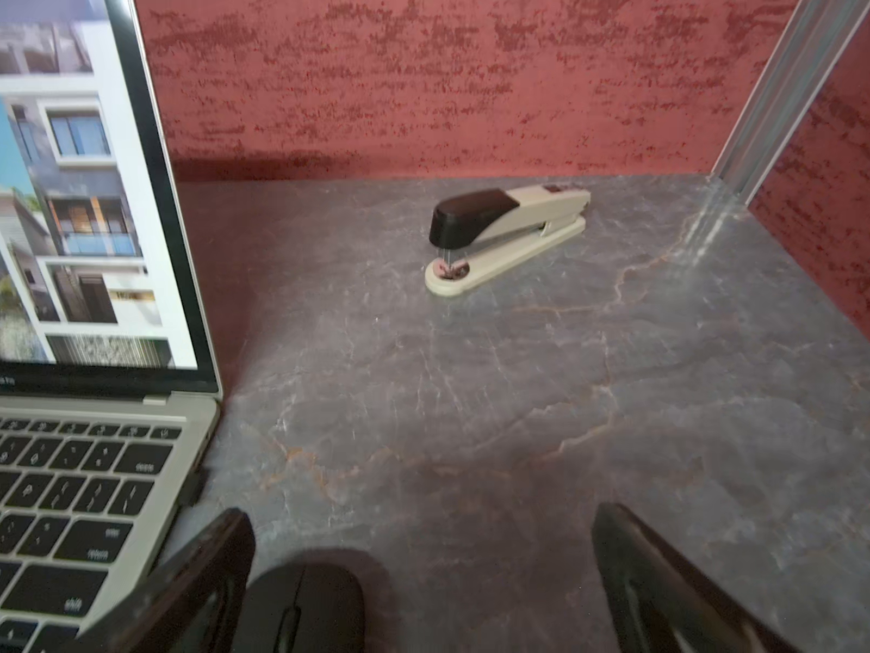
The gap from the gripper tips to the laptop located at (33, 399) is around 0.27m.
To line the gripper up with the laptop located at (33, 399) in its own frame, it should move 0.24m to the left and 0.06m down.
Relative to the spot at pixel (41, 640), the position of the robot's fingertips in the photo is higher.
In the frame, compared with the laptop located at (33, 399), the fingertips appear lower.
